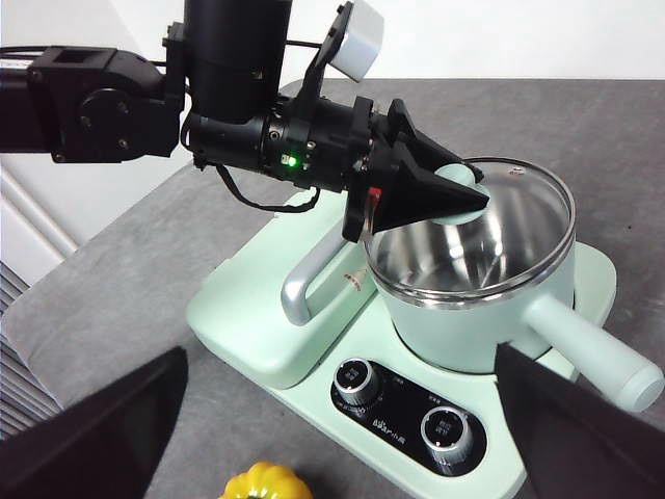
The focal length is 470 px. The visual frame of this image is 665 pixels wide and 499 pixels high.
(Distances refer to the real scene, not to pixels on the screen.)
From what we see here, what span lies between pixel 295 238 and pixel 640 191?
0.38m

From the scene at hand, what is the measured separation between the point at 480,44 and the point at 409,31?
135mm

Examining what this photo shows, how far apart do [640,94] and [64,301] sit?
889 millimetres

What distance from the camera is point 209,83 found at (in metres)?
0.28

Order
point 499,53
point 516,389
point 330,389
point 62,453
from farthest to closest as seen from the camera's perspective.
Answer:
point 499,53 → point 330,389 → point 516,389 → point 62,453

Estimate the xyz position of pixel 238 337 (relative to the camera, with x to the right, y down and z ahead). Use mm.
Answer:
(-94, 82, 433)

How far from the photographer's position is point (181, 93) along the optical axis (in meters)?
0.28

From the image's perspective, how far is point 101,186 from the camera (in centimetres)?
147.0

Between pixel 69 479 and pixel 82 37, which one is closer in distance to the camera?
pixel 69 479

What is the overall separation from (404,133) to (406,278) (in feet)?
0.37

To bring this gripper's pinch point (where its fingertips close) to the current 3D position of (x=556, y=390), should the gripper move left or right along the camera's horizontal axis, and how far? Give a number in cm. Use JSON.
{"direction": "right", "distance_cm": 4.2}

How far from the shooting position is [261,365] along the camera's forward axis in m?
0.40

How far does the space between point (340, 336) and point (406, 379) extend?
0.271 ft

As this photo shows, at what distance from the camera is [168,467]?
0.46m

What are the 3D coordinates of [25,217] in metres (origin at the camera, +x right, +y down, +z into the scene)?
(-0.907, -0.087, 1.354)

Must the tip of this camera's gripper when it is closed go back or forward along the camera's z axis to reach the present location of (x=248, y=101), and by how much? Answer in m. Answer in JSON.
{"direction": "forward", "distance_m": 0.164}

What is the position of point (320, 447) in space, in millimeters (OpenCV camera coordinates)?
(-18, 180, 424)

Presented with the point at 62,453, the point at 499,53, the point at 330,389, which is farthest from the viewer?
the point at 499,53

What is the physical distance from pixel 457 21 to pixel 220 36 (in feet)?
2.04

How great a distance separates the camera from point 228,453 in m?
0.45

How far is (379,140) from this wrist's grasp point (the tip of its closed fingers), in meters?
0.21

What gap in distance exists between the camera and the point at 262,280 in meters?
0.48

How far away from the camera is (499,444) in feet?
1.05

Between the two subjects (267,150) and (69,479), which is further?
(267,150)

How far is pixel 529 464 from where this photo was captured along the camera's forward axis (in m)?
0.10

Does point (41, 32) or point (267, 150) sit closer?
point (267, 150)

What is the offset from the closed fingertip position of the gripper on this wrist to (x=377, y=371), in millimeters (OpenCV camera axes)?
(30, 74, 268)
